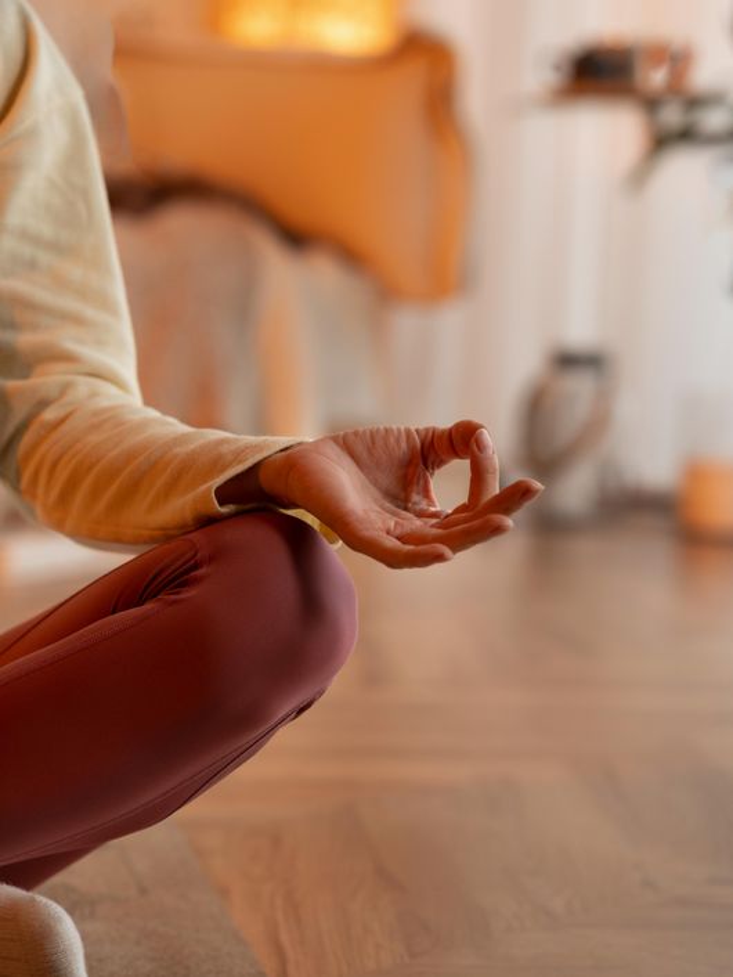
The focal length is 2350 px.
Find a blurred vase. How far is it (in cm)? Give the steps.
Pixel: (570, 435)
Opposite edges: (564, 523), (576, 352)
Size in the image = √((576 − 564)² + (523 − 352)²) = 171 px
Physical size ≈ 29.0 cm
Depth = focal length × physical size ÷ size in the image = 2350 × 29.0 ÷ 171 = 398.5 cm
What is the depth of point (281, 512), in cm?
143.4
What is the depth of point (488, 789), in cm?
205.9
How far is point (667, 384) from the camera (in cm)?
439.8
